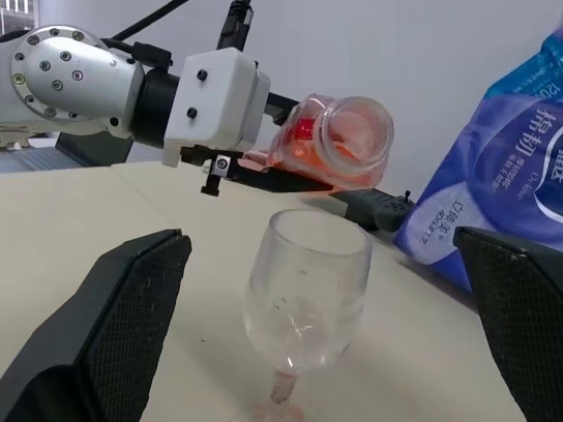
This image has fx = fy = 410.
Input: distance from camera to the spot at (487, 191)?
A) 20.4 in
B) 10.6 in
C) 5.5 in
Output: A
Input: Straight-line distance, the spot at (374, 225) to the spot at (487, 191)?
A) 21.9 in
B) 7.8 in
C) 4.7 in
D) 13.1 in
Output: B
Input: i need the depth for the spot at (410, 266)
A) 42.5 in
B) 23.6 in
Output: B
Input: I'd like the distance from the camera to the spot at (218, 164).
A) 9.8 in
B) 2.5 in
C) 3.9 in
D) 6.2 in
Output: A
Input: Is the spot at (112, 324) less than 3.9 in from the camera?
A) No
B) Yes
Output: B
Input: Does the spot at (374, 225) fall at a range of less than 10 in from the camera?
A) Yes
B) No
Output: B
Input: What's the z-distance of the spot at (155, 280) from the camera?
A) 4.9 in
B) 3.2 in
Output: B
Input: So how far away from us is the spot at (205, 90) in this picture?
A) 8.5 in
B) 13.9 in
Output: A
